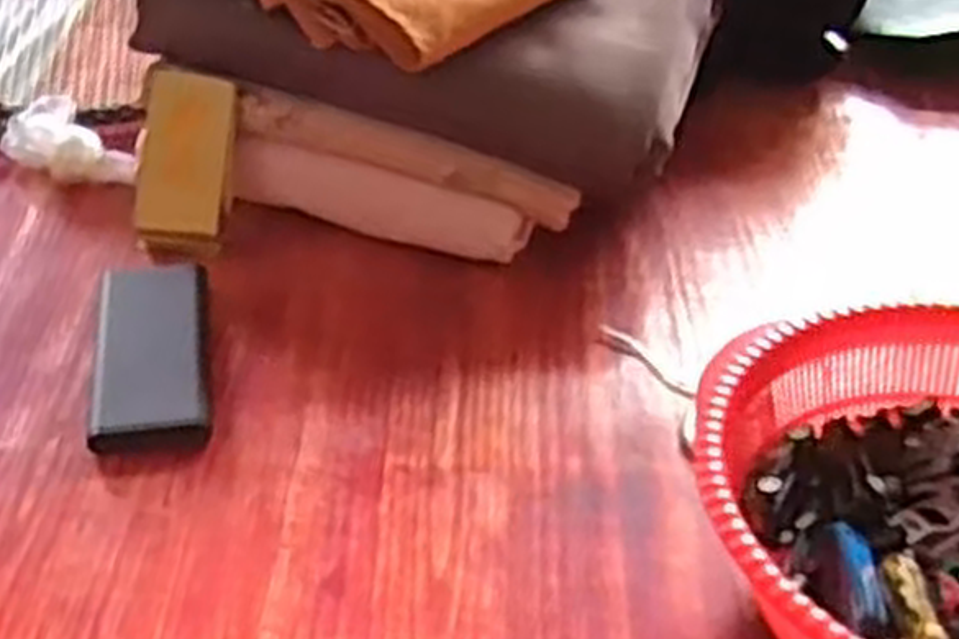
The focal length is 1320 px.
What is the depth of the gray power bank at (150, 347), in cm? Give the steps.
Edge pixels: (149, 266), (149, 447)
Real size ≈ 10.1 cm
Size in pixels = 447 - 266 = 181 px
Distance = focal length · real size / size in pixels = 1320 · 10.1 / 181 = 73.7 cm
